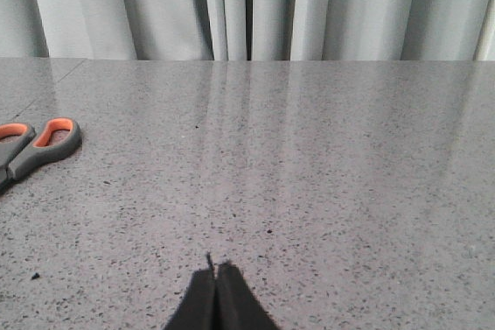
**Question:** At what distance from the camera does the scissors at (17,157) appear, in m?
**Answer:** ~0.326 m.

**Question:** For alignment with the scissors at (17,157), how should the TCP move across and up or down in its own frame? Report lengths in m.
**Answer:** 0.149 m left / 0.025 m down.

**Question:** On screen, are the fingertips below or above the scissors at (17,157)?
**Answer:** Below.

